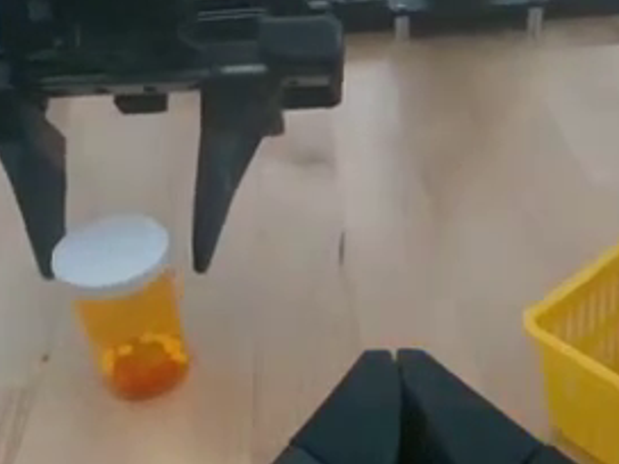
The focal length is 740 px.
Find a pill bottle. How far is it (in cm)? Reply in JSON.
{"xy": [110, 253], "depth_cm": 28.7}
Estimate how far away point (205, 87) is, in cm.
30.0
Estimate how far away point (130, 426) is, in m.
0.304
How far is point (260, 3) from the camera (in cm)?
60.4
